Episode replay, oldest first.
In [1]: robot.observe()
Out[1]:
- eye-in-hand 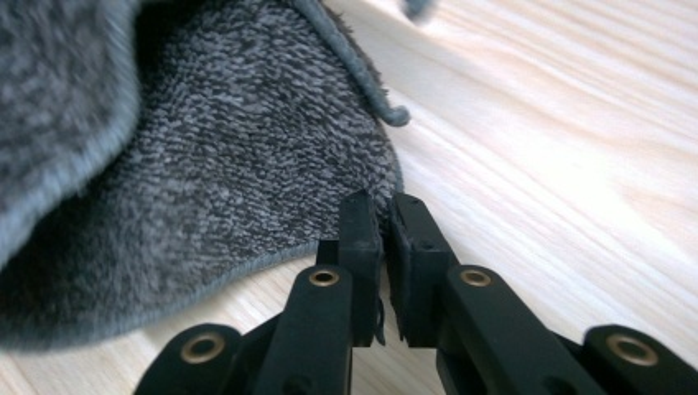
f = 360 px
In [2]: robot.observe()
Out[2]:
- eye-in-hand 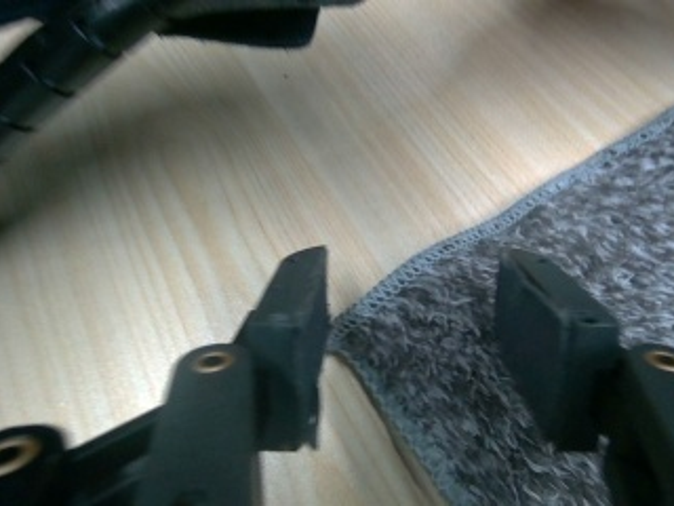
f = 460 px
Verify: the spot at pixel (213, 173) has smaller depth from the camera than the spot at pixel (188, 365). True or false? False
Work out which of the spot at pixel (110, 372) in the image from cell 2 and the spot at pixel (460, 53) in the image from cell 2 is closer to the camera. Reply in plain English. Between the spot at pixel (110, 372) in the image from cell 2 and the spot at pixel (460, 53) in the image from cell 2, the one that comes first in depth is the spot at pixel (110, 372) in the image from cell 2.
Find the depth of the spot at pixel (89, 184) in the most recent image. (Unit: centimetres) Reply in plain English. The spot at pixel (89, 184) in the most recent image sits 15.4 centimetres from the camera.
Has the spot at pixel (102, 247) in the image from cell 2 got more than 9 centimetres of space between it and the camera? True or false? True
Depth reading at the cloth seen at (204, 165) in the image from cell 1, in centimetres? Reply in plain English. The depth of the cloth seen at (204, 165) in the image from cell 1 is 9.4 centimetres.
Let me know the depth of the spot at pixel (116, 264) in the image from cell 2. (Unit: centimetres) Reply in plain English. Along the camera's viewing axis, the spot at pixel (116, 264) in the image from cell 2 is 14.1 centimetres out.
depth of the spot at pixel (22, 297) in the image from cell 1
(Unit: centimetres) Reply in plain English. The range from the camera to the spot at pixel (22, 297) in the image from cell 1 is 8.9 centimetres.
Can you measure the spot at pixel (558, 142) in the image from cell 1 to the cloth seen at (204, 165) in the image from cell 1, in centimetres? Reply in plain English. The direct distance between the spot at pixel (558, 142) in the image from cell 1 and the cloth seen at (204, 165) in the image from cell 1 works out to 11.5 centimetres.
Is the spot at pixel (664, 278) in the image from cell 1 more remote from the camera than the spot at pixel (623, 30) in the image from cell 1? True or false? False
